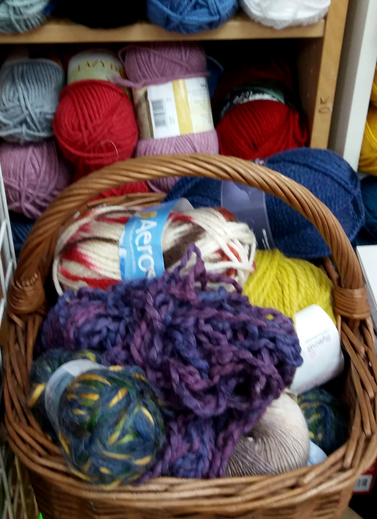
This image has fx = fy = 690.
**Can I get the width of the variegated green and yellow yarn ball @ (110,425) in centimeters?**
about 8.3 cm

**What width must the gripper clear to close on the pink yarn ball @ (158,74) in centimeters?**
about 7.9 cm

**Please tell me how long the white yarn ball @ (178,232) is. Measure in centimeters.**
about 17.9 cm

